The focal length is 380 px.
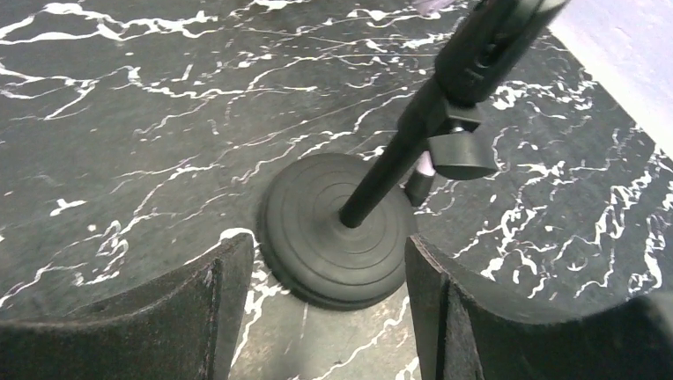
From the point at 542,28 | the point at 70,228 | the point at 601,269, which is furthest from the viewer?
the point at 601,269

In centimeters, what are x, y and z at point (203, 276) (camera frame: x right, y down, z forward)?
(-3.4, 2.2, 9.8)

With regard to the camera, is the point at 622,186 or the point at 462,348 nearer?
the point at 462,348

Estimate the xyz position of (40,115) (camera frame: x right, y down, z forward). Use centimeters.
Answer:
(-18.5, -4.7, 24.2)

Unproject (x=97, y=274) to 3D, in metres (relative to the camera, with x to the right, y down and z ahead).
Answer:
(-0.132, 0.046, 0.212)

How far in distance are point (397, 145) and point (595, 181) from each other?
320 mm

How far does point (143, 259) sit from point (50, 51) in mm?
165

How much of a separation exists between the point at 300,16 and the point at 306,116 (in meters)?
0.117

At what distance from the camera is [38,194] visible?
22.1cm

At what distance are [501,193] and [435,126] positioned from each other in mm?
219

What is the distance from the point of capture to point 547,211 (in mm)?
341

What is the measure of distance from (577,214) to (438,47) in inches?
8.62

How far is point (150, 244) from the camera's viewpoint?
0.743ft

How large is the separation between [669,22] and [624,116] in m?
0.109

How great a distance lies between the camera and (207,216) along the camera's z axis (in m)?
0.244

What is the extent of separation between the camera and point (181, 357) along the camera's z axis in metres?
0.084

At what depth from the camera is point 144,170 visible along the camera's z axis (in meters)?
0.246

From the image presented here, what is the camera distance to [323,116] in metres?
0.312

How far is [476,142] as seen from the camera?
0.138 m

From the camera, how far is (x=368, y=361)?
233 millimetres

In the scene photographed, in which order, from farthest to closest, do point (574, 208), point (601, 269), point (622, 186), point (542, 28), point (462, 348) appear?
point (622, 186) → point (574, 208) → point (601, 269) → point (542, 28) → point (462, 348)

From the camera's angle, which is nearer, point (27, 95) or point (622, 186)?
point (27, 95)

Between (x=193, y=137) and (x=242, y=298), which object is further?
(x=193, y=137)
